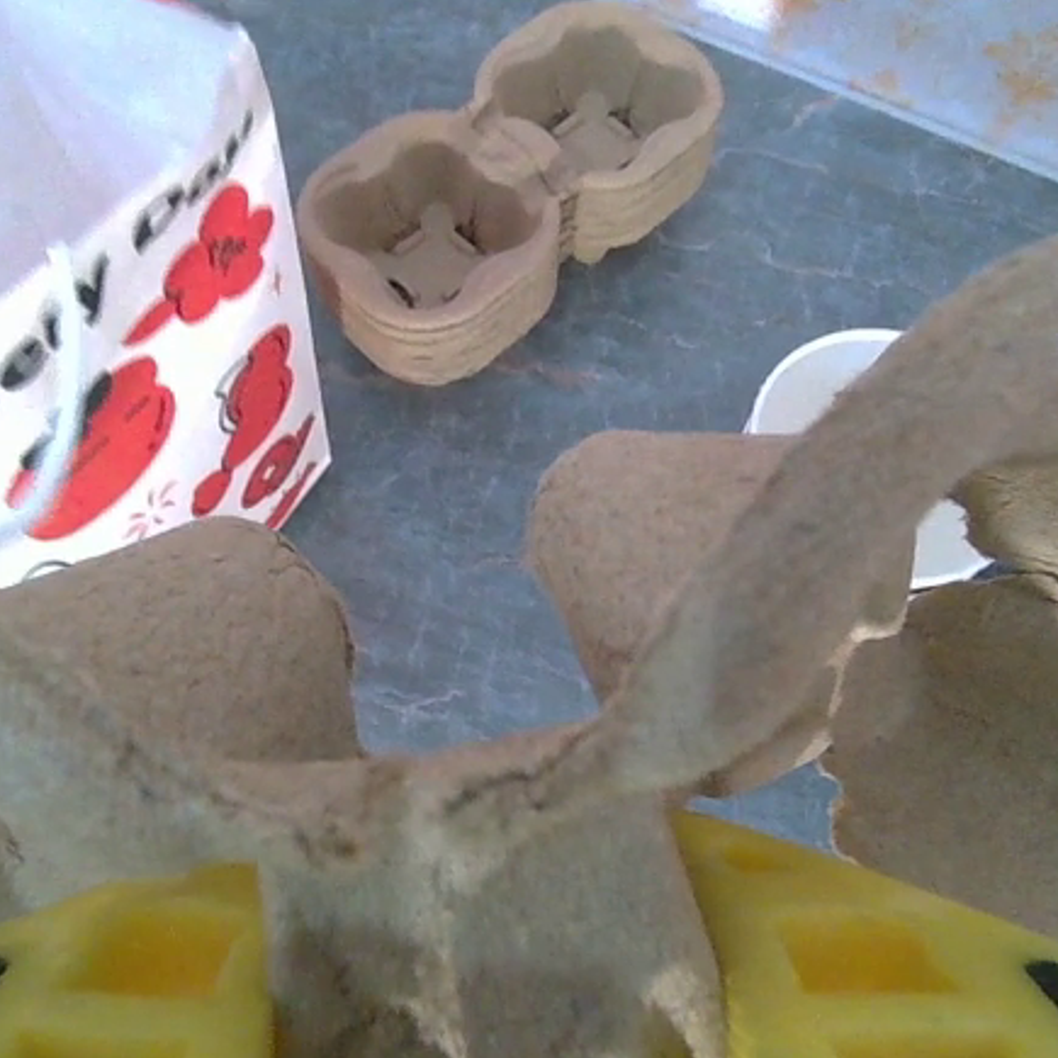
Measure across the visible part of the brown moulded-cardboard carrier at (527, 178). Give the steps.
True span ≈ 21.8 cm
Opposite edges: (335, 312), (705, 56)
Apparent span = sqrt((705 - 335)^2 + (312 - 56)^2) = 450 px
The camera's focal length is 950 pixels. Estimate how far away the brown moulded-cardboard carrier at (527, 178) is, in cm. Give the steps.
Distance = focal length * true span / apparent span = 950 * 21.8 / 450 = 46.0 cm
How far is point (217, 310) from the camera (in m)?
0.276
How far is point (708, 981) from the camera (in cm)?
6.2
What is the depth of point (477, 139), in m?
0.439
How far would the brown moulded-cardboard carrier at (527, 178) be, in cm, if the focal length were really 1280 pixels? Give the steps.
Distance = focal length * true span / apparent span = 1280 * 21.8 / 450 = 62.0 cm
